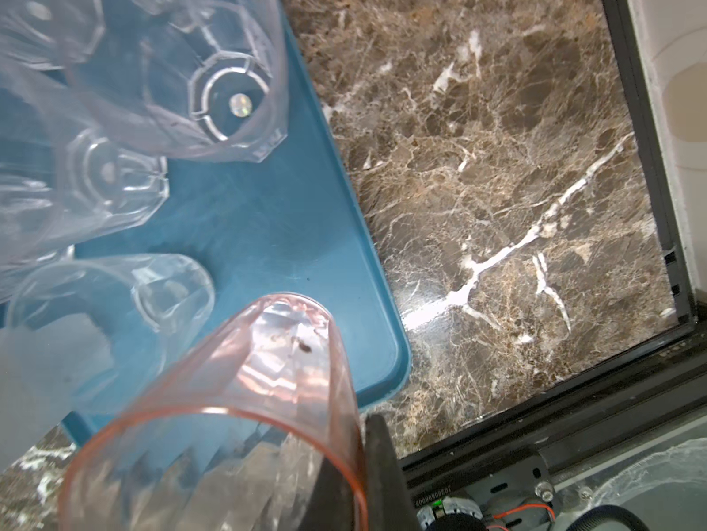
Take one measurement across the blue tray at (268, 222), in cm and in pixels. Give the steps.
Real size ≈ 19.5 cm
Edge pixels: (208, 163), (409, 350)
Size in pixels = sqrt((409 - 208)^2 + (350 - 163)^2) = 275 px
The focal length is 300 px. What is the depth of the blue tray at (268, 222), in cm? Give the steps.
Distance = focal length * real size / size in pixels = 300 * 19.5 / 275 = 21.3 cm
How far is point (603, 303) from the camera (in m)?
0.25
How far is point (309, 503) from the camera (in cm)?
6.4
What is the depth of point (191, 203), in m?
0.21
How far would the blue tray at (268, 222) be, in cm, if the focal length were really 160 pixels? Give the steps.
Distance = focal length * real size / size in pixels = 160 * 19.5 / 275 = 11.3 cm
